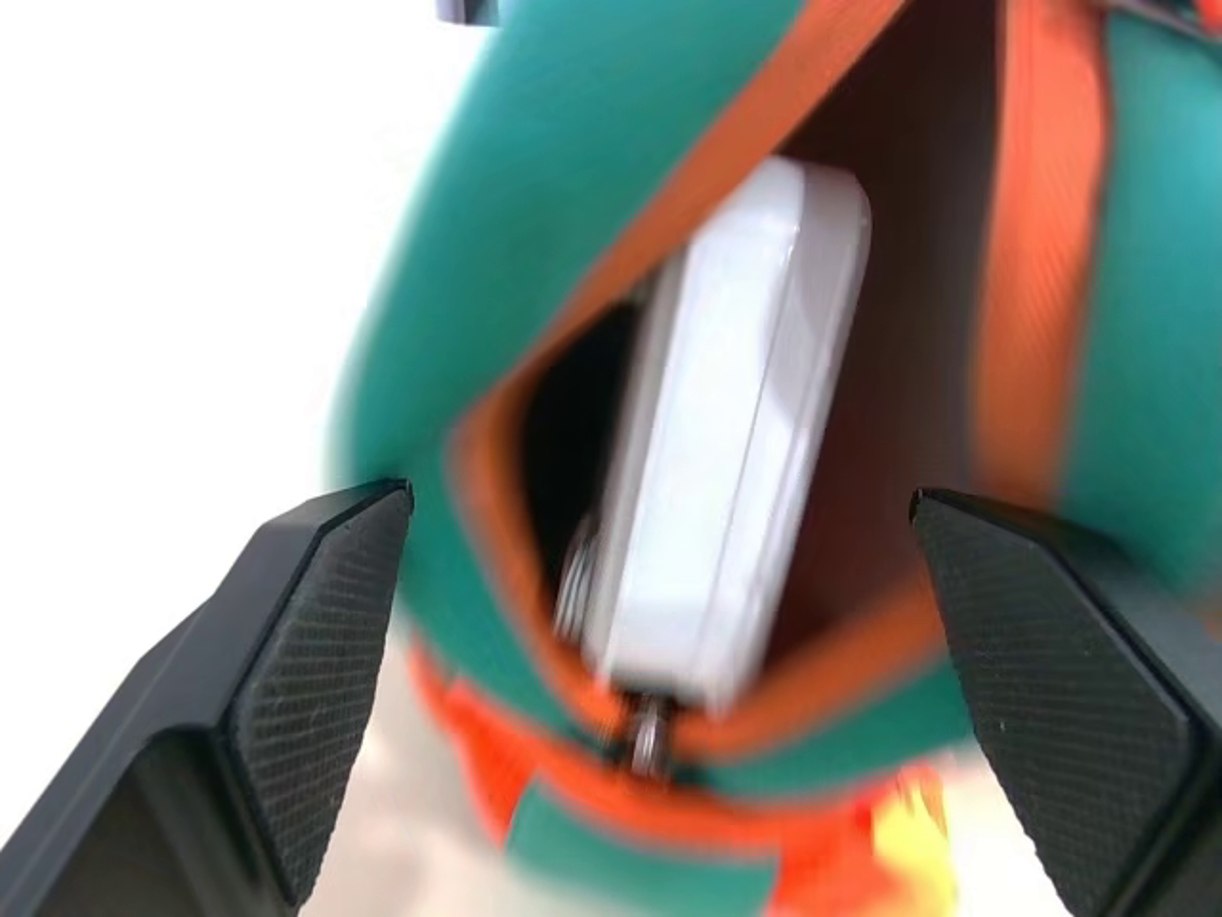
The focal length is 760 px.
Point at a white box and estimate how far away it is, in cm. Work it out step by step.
Pixel: (736, 440)
Endpoints: (639, 692), (797, 165)
Size in the image = sqrt((797 - 639)^2 + (692 - 165)^2) = 550 px
Actual size: about 7.6 cm
Distance from the camera = focal length * actual size / size in the image = 760 * 7.6 / 550 = 10.5 cm
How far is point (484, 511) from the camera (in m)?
0.10
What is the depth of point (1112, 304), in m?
0.08
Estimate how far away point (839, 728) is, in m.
0.10
